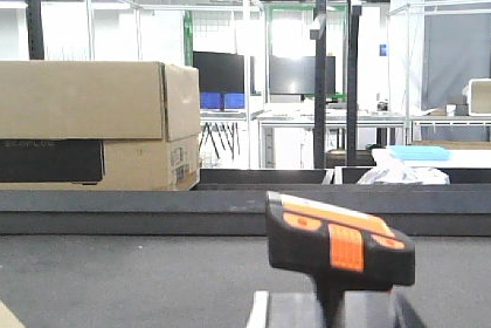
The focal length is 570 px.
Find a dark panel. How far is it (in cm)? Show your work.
Location: (32, 162)
Endpoints: (30, 141), (30, 182)
Span in pixels = 182 - 141 = 41 px
Physical span: about 7.2 cm
Depth = focal length * physical span / span in pixels = 570 * 7.2 / 41 = 100.1 cm
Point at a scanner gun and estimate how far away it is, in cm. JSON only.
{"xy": [340, 241], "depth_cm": 34.5}
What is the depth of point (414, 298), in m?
0.70
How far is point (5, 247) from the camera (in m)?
0.94
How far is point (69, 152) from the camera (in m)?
1.01
